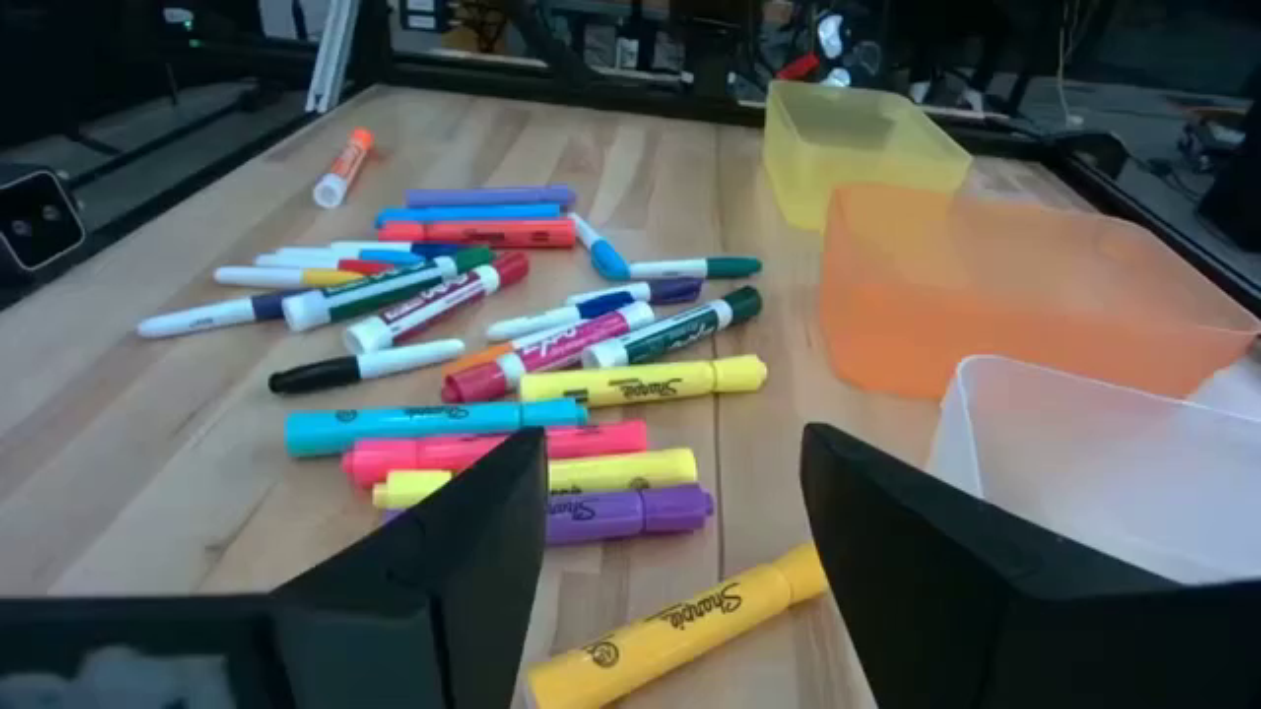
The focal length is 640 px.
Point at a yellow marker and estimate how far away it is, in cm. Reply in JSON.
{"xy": [601, 670], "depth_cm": 18.7}
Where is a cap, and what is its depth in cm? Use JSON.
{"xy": [737, 371], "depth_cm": 31.5}
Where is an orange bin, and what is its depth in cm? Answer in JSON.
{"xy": [1057, 316], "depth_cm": 29.6}
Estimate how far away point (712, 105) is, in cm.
68.0
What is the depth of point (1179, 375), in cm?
30.5
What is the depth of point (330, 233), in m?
0.416
